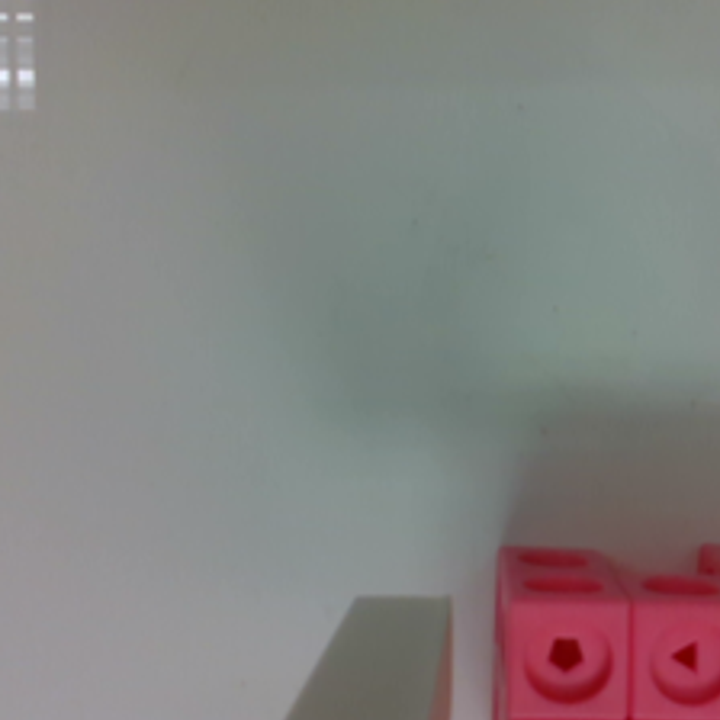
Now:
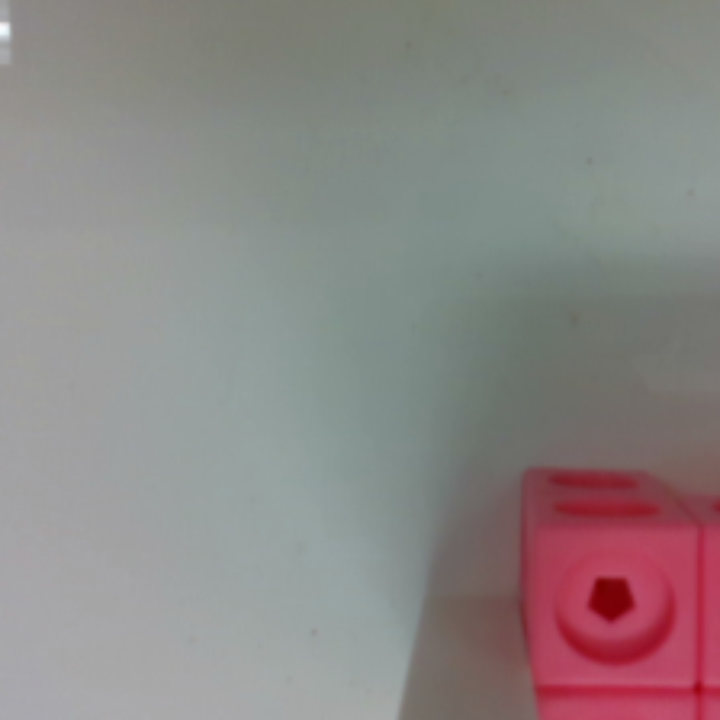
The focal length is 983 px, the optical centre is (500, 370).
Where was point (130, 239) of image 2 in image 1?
[203, 370]
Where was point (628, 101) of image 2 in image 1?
[585, 265]
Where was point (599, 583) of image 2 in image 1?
[556, 642]
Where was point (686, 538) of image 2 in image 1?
[620, 610]
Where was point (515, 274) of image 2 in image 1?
[499, 396]
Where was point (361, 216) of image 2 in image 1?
[380, 352]
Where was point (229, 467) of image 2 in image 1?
[276, 545]
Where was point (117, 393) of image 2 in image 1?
[190, 488]
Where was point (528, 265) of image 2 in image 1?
[509, 389]
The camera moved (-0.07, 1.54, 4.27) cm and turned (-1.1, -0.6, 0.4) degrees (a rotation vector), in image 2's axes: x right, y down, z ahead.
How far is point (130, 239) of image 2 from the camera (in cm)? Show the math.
Same point in image 1: (203, 370)
Lens distortion: small
Corrected for the turn = (203, 370) rotated by (1.1, 0.6, -0.4) degrees = (214, 353)
Disparity in y = 353 - 239 = 114 px
Pixels from centre = 353 - 370 = -17 px
Depth = (focal length * move down - pixels from centre * move ahead) / disparity = (983 * 1.54 - (-17) * 4.27) / 114 = (1513.82 - (-72.59)) / 114 = 1586.41 / 114 = 13.9 cm
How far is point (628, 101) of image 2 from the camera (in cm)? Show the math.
Same point in image 1: (585, 265)
Lens distortion: small
Corrected for the turn = (585, 265) rotated by (1.1, 0.6, -0.4) degrees = (595, 245)
Disparity in y = 245 - 101 = 144 px
Pixels from centre = 245 - 370 = -125 px
Depth = (focal length * move down - pixels from centre * move ahead) / disparity = (983 * 1.54 - (-125) * 4.27) / 144 = (1513.82 - (-533.75)) / 144 = 2047.57 / 144 = 14.2 cm
